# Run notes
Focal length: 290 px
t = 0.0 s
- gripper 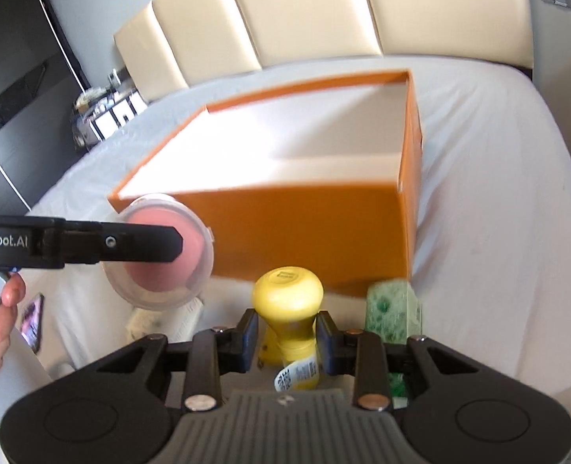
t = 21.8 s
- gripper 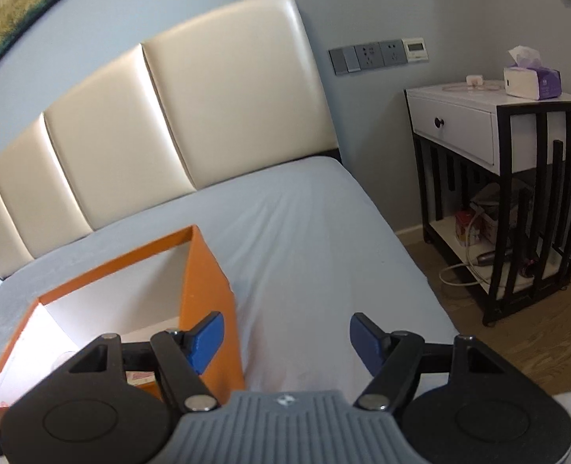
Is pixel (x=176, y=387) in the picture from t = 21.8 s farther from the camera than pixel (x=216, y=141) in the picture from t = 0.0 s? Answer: Nope
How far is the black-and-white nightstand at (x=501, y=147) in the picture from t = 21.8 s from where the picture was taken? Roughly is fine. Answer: 44 centimeters
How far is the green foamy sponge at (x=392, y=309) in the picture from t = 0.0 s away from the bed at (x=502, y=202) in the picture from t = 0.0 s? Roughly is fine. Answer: 20 centimeters
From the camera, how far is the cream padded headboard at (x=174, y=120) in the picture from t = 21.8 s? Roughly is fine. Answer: 79 centimeters
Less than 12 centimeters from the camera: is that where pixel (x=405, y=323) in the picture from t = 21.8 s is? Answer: Nope
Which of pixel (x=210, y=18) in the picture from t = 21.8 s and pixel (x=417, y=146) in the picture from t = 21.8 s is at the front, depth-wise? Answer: Pixel (x=210, y=18) in the picture from t = 21.8 s
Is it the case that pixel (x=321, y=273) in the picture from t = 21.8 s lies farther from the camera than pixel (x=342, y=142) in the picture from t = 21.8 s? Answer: Nope
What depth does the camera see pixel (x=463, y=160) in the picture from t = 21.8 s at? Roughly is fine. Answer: 62 centimeters
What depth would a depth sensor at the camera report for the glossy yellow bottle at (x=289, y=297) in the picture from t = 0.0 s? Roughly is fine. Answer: 13 centimeters
